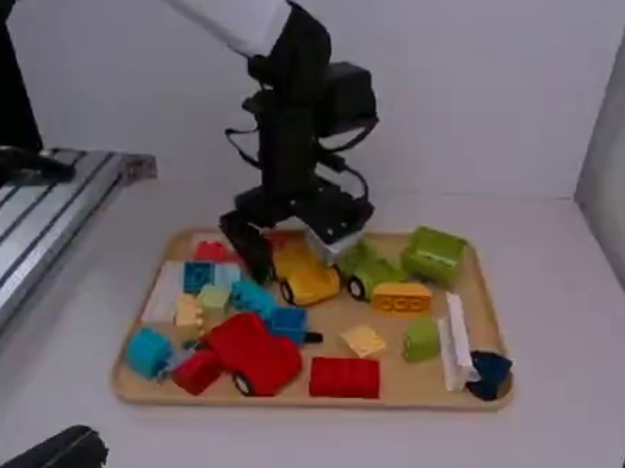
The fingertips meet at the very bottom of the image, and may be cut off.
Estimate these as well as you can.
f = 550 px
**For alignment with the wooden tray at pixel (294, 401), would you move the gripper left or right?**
Left, I think.

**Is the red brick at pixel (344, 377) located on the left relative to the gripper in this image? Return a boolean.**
True

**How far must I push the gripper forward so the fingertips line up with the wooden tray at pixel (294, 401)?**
Still 31.7 centimeters.

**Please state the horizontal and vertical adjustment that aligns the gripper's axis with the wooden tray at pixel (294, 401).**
Move 6.5 centimeters to the left and 26.4 centimeters down.

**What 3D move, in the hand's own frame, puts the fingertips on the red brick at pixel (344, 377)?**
The TCP reaches the red brick at pixel (344, 377) after a tool-frame translation of 2.1 centimeters to the left, 25.0 centimeters down and 33.3 centimeters forward.

